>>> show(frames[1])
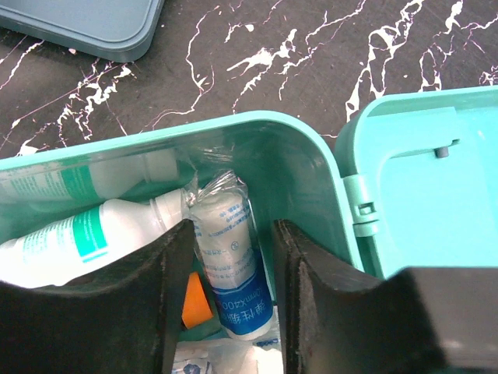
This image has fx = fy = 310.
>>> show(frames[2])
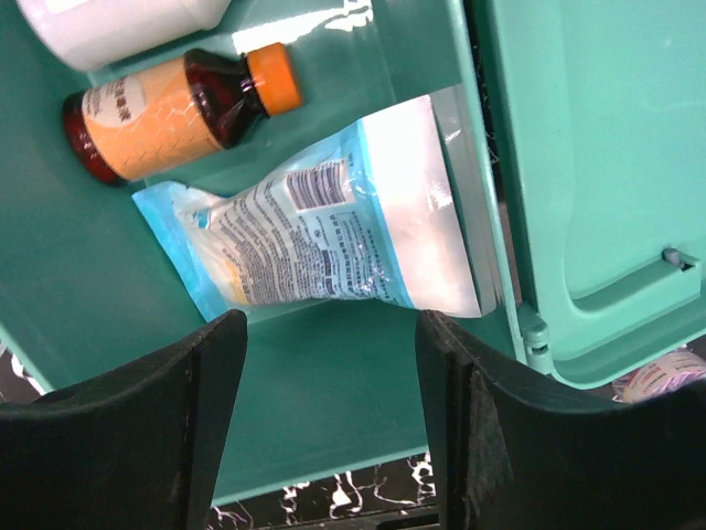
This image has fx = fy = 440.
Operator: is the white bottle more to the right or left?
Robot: Left
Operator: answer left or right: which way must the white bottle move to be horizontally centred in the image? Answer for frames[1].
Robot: Right
